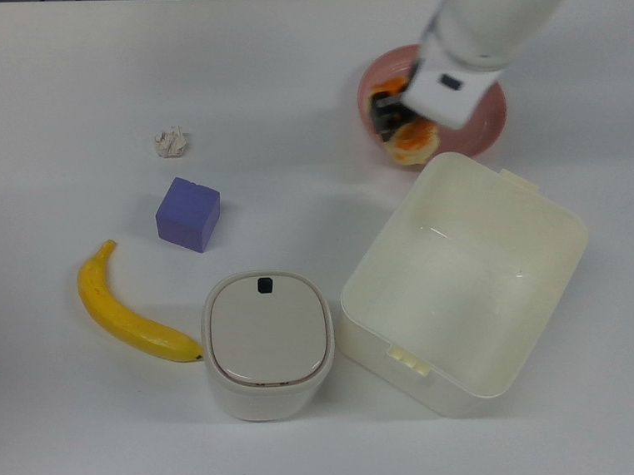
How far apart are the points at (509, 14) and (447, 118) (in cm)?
11.6
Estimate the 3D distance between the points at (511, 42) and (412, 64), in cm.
14.1
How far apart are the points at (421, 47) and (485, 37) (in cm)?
8.2
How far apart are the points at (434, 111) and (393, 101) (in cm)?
11.3
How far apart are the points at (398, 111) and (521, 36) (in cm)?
21.6
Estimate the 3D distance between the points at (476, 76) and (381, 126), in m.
0.16
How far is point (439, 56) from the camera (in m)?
0.69
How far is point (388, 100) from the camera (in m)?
0.81
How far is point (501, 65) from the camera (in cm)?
68.9
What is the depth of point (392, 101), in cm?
80.7
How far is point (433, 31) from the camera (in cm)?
69.7
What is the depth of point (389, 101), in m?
0.81
